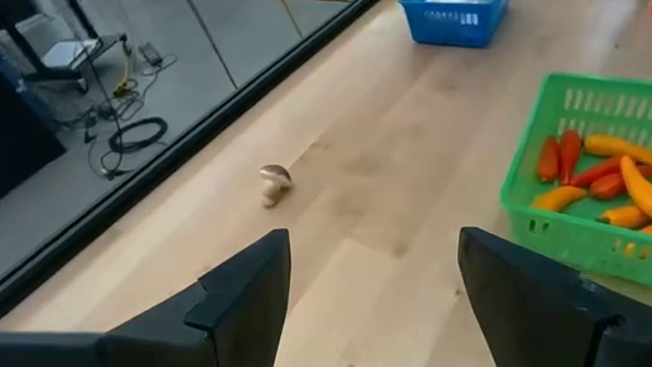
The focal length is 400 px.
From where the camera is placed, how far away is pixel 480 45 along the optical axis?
466mm

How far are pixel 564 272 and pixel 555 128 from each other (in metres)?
0.298

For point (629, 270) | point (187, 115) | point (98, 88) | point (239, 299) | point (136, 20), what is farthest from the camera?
point (136, 20)

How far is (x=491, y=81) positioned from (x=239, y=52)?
2475 millimetres

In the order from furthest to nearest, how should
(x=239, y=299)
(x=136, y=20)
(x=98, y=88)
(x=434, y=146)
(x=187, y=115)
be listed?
1. (x=136, y=20)
2. (x=98, y=88)
3. (x=187, y=115)
4. (x=434, y=146)
5. (x=239, y=299)

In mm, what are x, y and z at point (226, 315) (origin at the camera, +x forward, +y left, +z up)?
(65, 16, -21)

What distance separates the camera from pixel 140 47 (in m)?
3.047

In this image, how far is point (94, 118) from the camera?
2444 mm

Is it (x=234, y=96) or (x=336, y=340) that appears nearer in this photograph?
(x=336, y=340)

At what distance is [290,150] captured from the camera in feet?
1.323

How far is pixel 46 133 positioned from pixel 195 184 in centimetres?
225.9

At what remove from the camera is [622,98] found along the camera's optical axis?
294 mm

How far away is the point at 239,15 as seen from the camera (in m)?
3.140

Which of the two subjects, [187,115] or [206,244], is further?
[187,115]

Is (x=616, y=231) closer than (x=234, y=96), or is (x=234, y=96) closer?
(x=616, y=231)

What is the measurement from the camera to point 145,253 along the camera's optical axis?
34.3cm

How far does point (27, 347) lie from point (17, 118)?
8.348ft

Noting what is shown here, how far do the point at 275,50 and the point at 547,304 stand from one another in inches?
105.39

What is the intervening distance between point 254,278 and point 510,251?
5.4cm

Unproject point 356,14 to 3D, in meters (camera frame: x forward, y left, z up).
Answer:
(0.600, -0.046, 0.254)

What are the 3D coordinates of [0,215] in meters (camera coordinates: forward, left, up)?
(1.927, 1.546, -0.150)

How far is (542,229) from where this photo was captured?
0.773ft

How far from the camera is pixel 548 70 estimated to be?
41.3 centimetres
